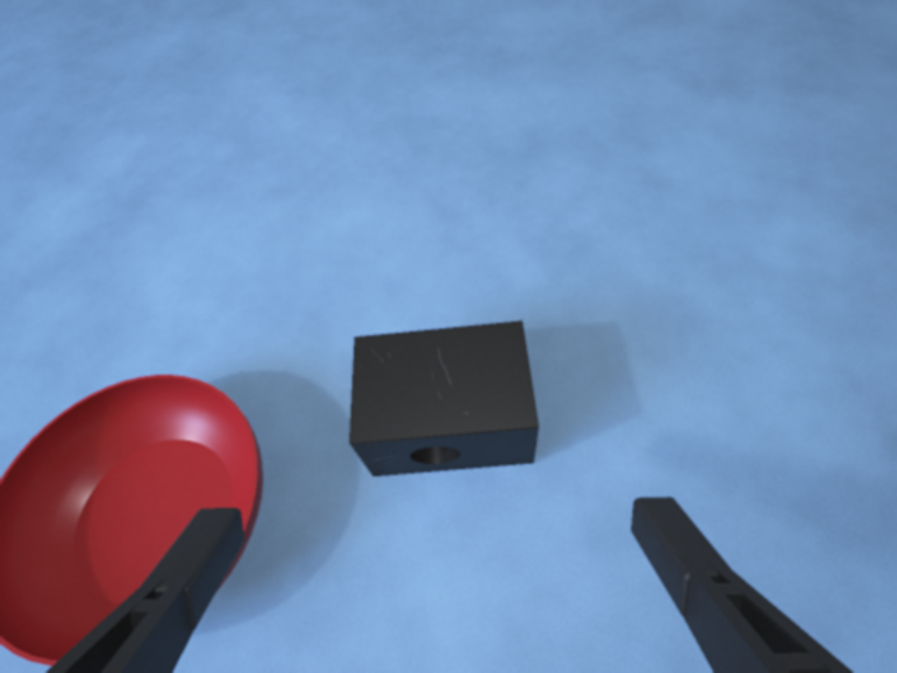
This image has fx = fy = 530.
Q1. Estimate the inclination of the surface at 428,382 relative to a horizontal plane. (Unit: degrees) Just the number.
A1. 0

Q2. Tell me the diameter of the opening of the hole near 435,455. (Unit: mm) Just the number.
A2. 19

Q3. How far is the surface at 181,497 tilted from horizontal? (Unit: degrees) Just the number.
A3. 0

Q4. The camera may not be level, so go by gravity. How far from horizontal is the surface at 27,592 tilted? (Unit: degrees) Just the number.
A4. 46

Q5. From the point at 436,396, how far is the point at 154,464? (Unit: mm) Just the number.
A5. 129

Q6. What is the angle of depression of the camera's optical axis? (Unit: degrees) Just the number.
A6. 58

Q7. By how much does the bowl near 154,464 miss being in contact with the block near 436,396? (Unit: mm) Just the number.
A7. 37

